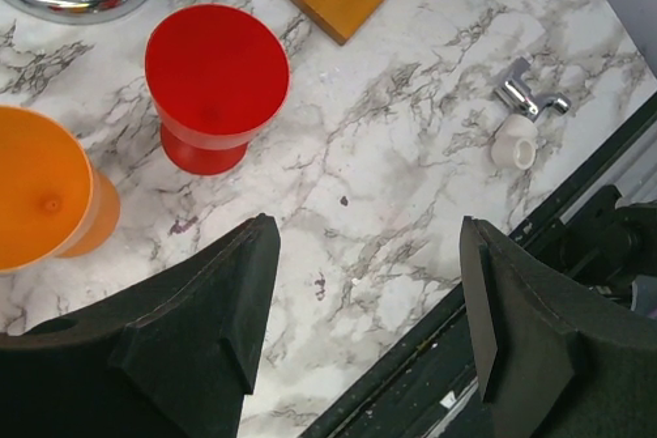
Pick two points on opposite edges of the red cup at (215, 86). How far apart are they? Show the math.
Real span ≈ 8.2 cm
Edges: (154, 102), (289, 69)
Span in the image = √((289 − 154)² + (102 − 69)²) = 139 px
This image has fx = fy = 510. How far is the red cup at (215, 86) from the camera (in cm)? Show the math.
Depth = focal length × real span ÷ span in the image = 510 × 8.2 ÷ 139 = 30.1 cm
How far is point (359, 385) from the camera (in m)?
0.478
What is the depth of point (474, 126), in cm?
56.5
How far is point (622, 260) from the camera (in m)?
0.467
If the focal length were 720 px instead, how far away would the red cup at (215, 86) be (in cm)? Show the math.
Depth = focal length × real span ÷ span in the image = 720 × 8.2 ÷ 139 = 42.5 cm
